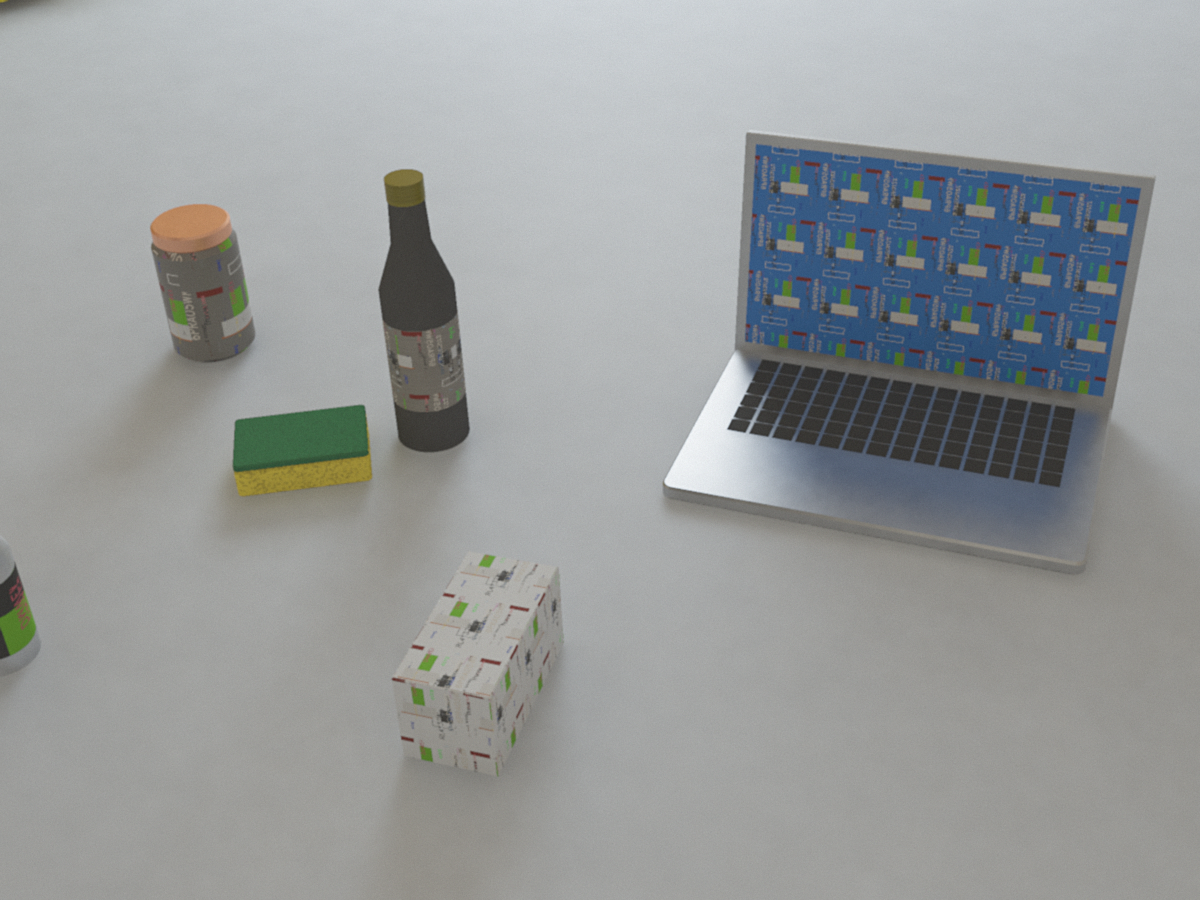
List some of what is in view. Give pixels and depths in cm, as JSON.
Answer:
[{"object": "sponge", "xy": [301, 450], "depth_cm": 121.4}, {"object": "bottle", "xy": [421, 325], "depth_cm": 118.9}]

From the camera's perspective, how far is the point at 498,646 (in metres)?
0.96

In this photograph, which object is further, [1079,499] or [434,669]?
[1079,499]

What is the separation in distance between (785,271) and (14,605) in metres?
0.66

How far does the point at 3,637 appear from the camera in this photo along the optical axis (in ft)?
3.42

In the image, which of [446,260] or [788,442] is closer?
[788,442]

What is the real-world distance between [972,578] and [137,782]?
0.59 metres

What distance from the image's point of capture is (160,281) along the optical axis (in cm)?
134.8

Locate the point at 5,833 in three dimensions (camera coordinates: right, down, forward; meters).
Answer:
(-0.365, 0.235, 0.944)

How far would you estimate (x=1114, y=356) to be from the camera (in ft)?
4.05

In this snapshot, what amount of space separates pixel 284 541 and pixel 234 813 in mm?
269

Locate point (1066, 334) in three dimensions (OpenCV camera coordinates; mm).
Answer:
(376, -93, 1239)

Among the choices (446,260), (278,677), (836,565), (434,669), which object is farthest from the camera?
(446,260)

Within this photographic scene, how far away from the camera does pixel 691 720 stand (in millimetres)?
1001

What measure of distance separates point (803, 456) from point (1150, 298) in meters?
0.43

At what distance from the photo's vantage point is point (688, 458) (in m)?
1.22

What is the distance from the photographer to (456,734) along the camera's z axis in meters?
0.96

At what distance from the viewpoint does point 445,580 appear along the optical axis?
3.691 ft
